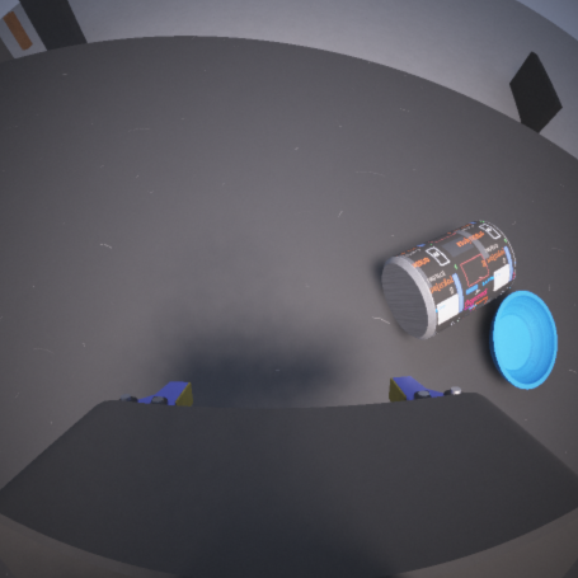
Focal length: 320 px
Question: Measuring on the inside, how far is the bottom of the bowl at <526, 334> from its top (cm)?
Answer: 2.6 cm.

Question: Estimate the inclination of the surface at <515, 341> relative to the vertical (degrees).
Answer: 90 degrees.

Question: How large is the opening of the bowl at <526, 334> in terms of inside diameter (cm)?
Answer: 8.9 cm.

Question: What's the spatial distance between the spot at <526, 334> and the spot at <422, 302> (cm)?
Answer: 17.8 cm.

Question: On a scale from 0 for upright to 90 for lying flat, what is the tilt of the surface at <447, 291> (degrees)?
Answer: 75 degrees.

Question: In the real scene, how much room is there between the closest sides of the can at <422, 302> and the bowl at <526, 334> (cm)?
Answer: 0.9 cm.

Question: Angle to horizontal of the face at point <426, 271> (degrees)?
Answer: 18 degrees.

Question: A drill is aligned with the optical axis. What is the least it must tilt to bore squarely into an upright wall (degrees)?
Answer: 75 degrees.

